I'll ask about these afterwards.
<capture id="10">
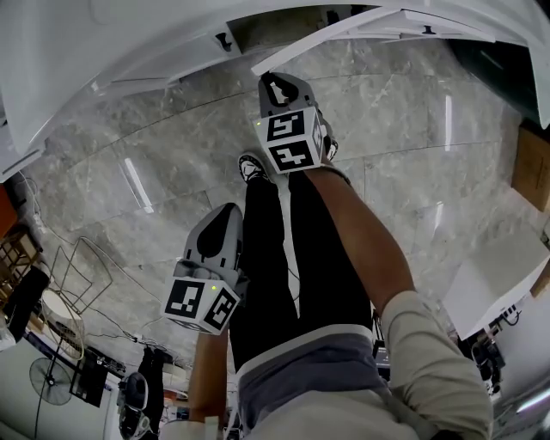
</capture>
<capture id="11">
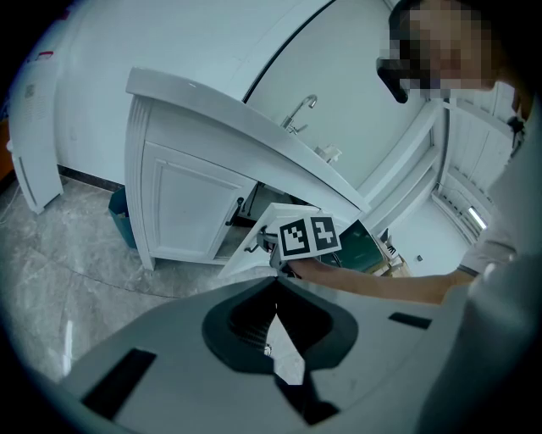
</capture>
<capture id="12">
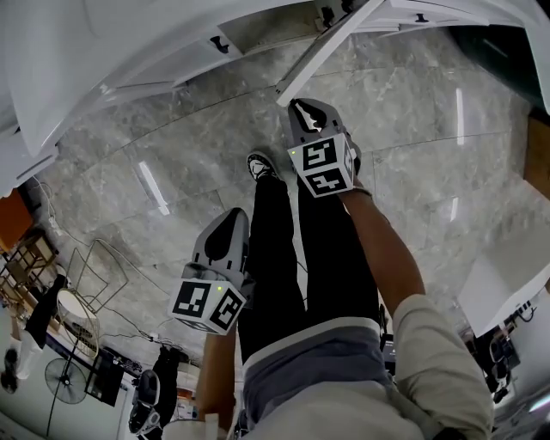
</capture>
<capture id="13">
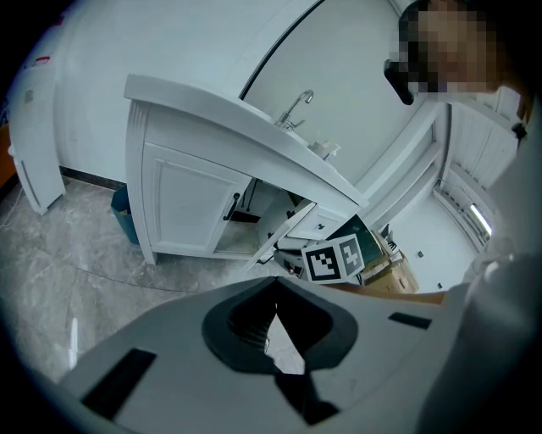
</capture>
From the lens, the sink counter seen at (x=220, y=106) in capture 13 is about 18.0 cm away.
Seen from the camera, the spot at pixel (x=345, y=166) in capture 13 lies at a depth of 121.0 cm.
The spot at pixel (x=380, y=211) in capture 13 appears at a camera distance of 200.3 cm.
